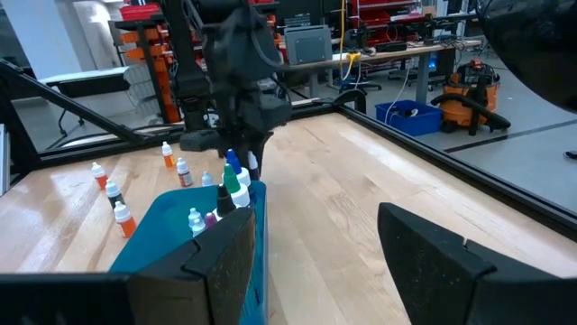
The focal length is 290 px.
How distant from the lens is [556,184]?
5.682 ft

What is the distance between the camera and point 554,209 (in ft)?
1.037

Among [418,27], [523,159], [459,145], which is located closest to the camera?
[523,159]

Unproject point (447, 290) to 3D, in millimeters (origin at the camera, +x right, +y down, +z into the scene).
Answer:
(36, 29, 66)

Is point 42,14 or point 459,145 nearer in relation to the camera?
point 459,145

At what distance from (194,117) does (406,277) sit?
26.25 inches

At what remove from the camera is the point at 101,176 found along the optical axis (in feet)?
1.653

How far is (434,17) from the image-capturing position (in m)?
3.412

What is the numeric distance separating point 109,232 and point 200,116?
360 millimetres

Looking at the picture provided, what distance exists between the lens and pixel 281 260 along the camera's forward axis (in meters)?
0.318

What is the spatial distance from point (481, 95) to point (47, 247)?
113.48 inches

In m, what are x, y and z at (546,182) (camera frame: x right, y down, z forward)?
(1.569, 0.119, 1.761)

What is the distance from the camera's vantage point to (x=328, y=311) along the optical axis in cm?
25.6

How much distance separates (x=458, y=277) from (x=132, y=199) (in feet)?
1.655

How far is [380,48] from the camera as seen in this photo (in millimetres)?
2594

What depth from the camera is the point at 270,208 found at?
16.02 inches

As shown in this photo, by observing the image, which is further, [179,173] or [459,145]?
[459,145]

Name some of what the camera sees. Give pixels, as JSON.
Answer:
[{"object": "box", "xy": [179, 239]}]
